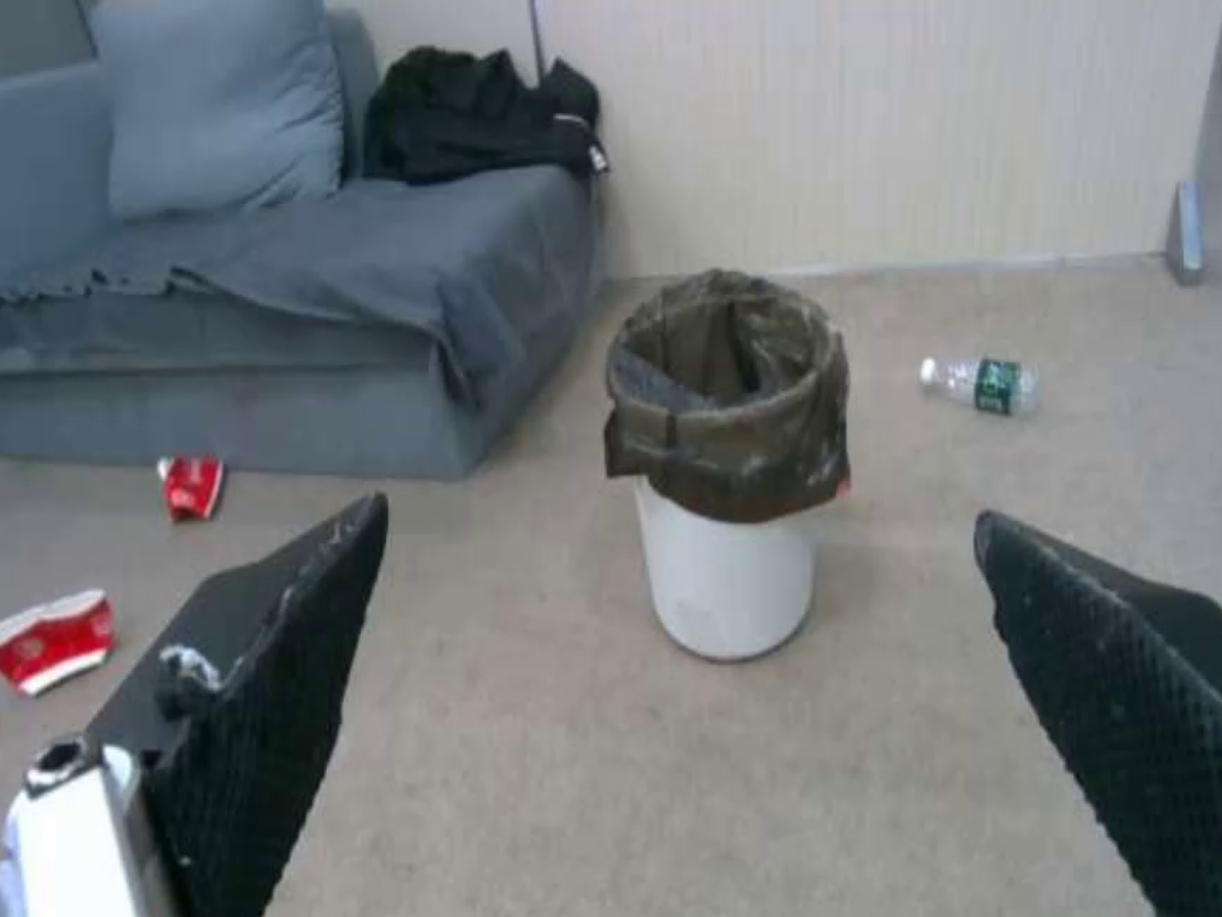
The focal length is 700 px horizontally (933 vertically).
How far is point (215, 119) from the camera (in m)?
1.520
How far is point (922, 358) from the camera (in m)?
1.220
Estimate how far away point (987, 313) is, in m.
1.304
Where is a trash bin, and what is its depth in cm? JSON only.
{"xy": [724, 580], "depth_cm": 75.0}
